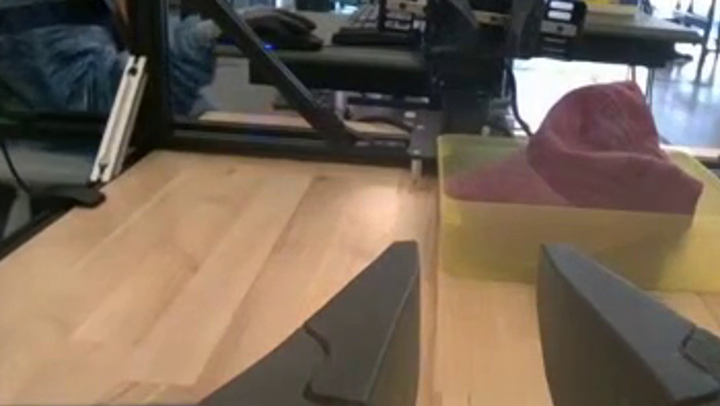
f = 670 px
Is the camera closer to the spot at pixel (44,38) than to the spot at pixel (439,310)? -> No.
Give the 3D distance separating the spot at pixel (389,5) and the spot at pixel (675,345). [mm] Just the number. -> 547
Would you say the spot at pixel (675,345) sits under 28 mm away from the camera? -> No.
